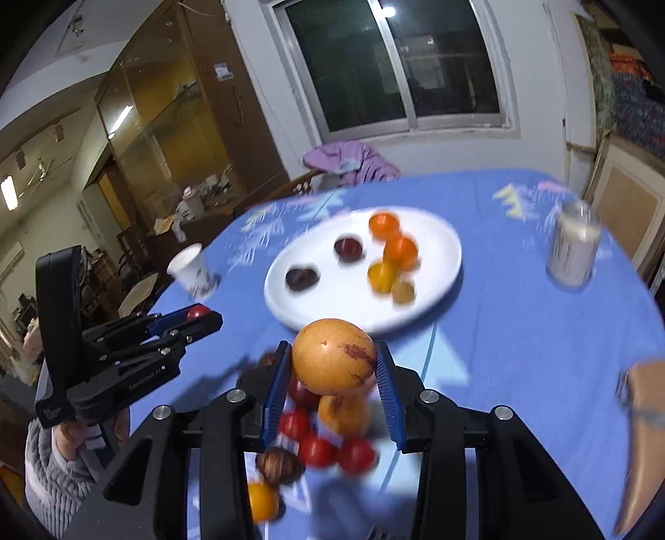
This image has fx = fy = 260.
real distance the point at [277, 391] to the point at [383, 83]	1546 millimetres
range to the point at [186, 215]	1289 millimetres
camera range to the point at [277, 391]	84 millimetres
